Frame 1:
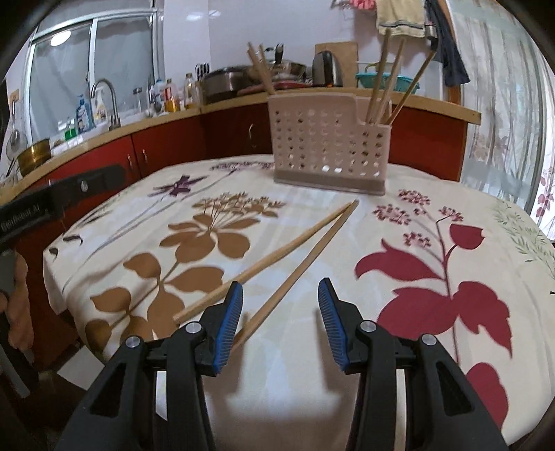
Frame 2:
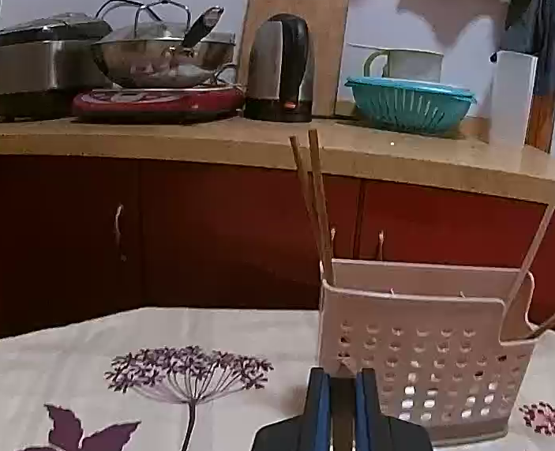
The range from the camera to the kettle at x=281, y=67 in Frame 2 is 95 cm.
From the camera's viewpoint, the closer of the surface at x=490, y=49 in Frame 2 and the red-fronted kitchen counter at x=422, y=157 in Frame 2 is the red-fronted kitchen counter at x=422, y=157 in Frame 2.
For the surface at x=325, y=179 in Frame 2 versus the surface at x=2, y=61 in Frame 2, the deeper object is the surface at x=2, y=61 in Frame 2.
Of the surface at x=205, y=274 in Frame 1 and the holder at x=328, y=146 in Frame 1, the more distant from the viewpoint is the holder at x=328, y=146 in Frame 1.
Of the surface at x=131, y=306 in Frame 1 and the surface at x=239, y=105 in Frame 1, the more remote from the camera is the surface at x=239, y=105 in Frame 1.
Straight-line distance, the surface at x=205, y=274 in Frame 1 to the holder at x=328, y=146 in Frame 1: 23 cm.
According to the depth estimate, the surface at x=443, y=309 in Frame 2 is 33 cm from the camera.
